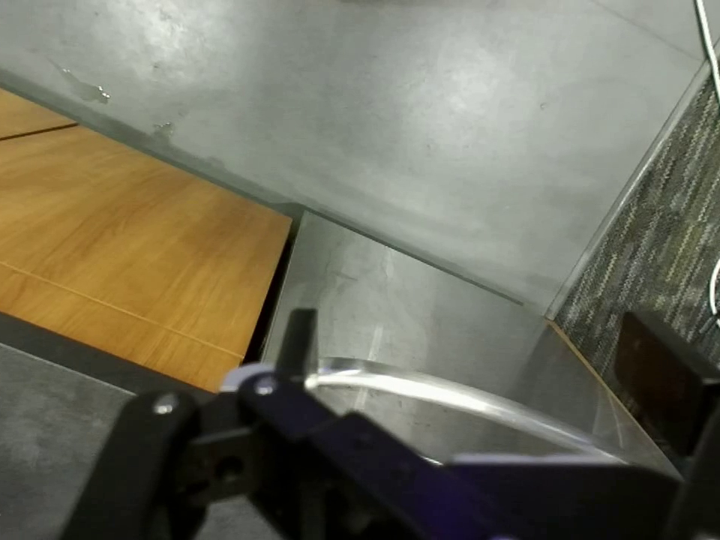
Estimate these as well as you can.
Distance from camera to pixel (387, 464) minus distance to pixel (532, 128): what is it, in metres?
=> -1.1 metres
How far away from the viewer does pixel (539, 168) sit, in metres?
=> 1.2 metres
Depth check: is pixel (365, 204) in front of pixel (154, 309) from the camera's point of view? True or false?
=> False
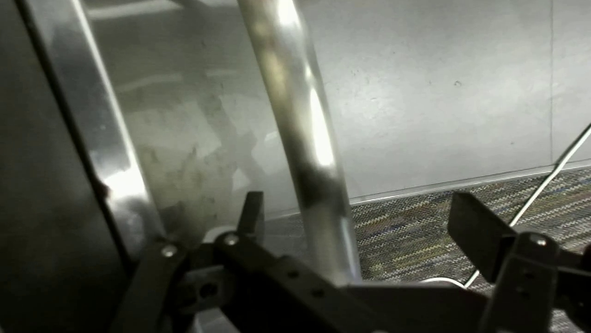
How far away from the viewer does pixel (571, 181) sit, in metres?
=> 1.0 metres
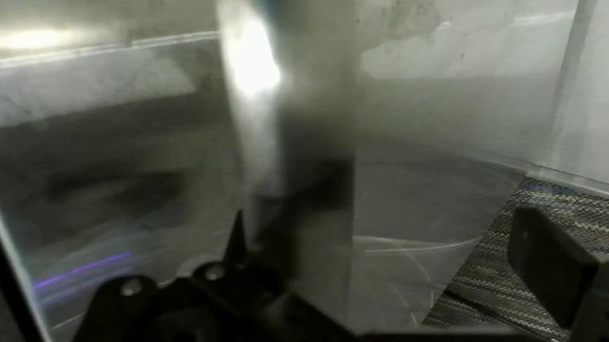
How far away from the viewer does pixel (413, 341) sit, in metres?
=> 0.1 metres
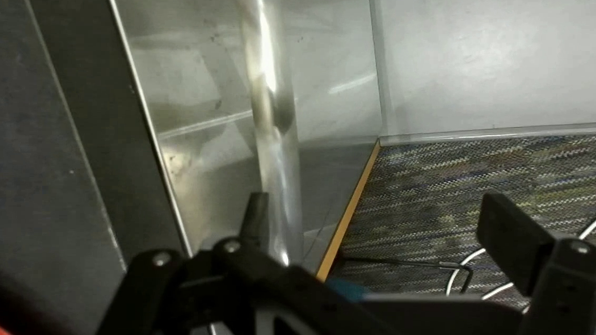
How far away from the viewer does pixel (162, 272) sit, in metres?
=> 0.1 metres
